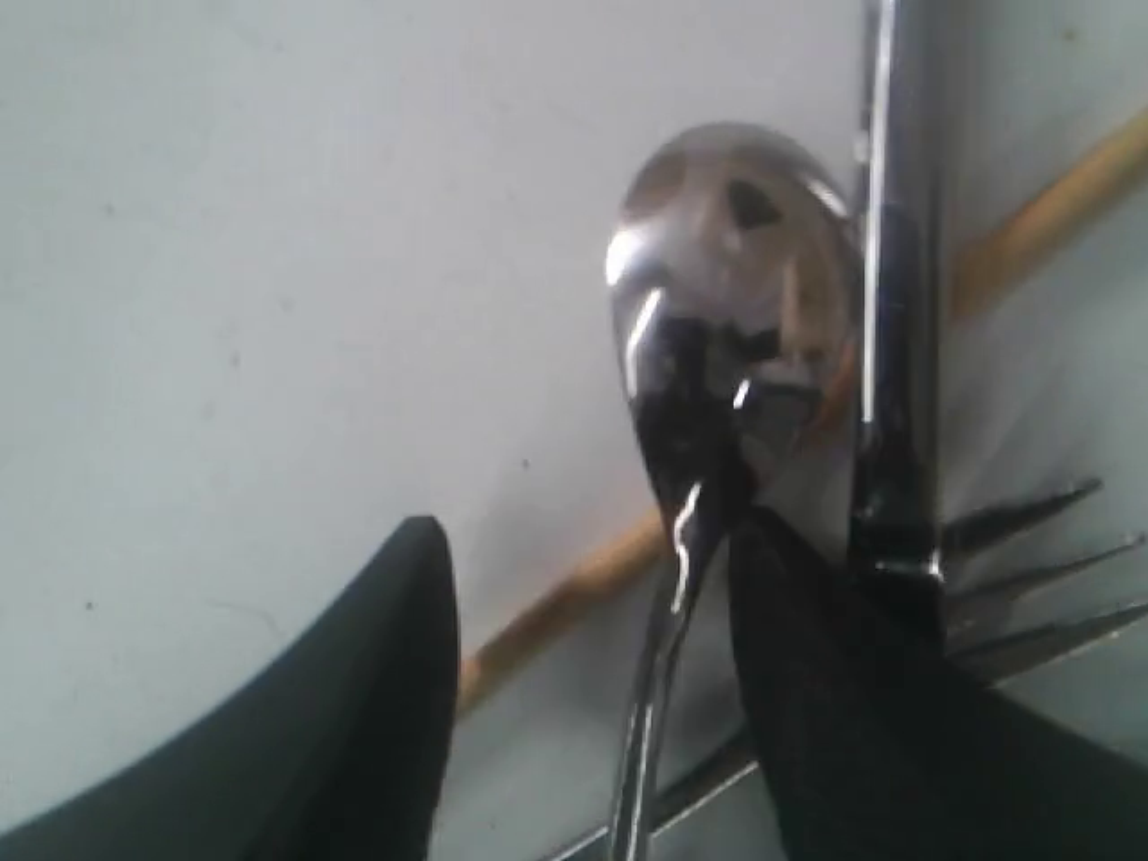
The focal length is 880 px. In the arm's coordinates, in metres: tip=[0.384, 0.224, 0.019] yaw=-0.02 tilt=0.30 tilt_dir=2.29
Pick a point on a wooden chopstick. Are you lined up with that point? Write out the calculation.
Wooden chopstick: pixel (574, 601)
Where the gripper would land: (580, 600)
Offset right in the picture ≈ 0.000 m
Offset up in the picture ≈ -0.001 m
Picture right, in the arm's axes = (cos(yaw), sin(yaw)) = (cos(-0.02), sin(-0.02)) = (1.000, -0.020)
Picture up, in the arm's axes = (-sin(yaw), cos(yaw)) = (0.020, 1.000)
Move = offset right × picture right + offset up × picture up = 0.000 × (1.000, -0.020) + (-0.001) × (0.020, 1.000) = (0.000, -0.001) m
Target = tip + move = (0.384, 0.224) + (0.000, -0.001) = (0.384, 0.223) m
Length of the move = √(0.000² + (-0.001)²) = 0.001 m
Lined up (within 0.02 m)? 0.001 < 0.02, so yes
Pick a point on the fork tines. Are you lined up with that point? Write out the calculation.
Fork tines: pixel (1041, 574)
Where the gripper would land: (580, 600)
Offset right in the picture ≈ 0.062 m
Offset up in the picture ≈ 0.009 m
Picture right, in the arm's axes = (cos(yaw), sin(yaw)) = (cos(-0.02), sin(-0.02)) = (1.000, -0.020)
Picture up, in the arm's axes = (-sin(yaw), cos(yaw)) = (0.020, 1.000)
Move = offset right × picture right + offset up × picture up = 0.062 × (1.000, -0.020) + 0.009 × (0.020, 1.000) = (0.062, 0.008) m
Target = tip + move = (0.384, 0.224) + (0.062, 0.008) = (0.446, 0.232) m
Length of the move = √(0.062² + 0.008²) = 0.063 m
Lined up (within 0.02 m)? 0.063 ≥ 0.02, so no
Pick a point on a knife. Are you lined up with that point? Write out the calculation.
Knife: pixel (897, 269)
Where the gripper would land: (580, 600)
Offset right in the picture ≈ 0.040 m
Offset up in the picture ≈ 0.049 m
Picture right, in the arm's axes = (cos(yaw), sin(yaw)) = (cos(-0.02), sin(-0.02)) = (1.000, -0.020)
Picture up, in the arm's axes = (-sin(yaw), cos(yaw)) = (0.020, 1.000)
Move = offset right × picture right + offset up × picture up = 0.040 × (1.000, -0.020) + 0.049 × (0.020, 1.000) = (0.041, 0.048) m
Target = tip + move = (0.384, 0.224) + (0.041, 0.048) = (0.425, 0.272) m
Length of the move = √(0.041² + 0.048²) = 0.063 m
Lined up (within 0.02 m)? 0.063 ≥ 0.02, so no
